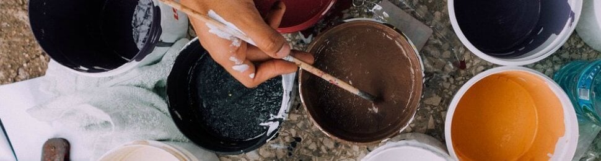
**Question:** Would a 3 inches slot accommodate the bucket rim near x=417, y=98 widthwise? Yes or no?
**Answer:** no

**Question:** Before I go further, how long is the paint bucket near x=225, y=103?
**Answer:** approximately 6.7 inches

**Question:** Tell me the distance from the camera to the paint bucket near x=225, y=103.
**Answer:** approximately 29.7 inches

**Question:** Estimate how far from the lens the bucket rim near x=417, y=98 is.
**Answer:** approximately 27.7 inches

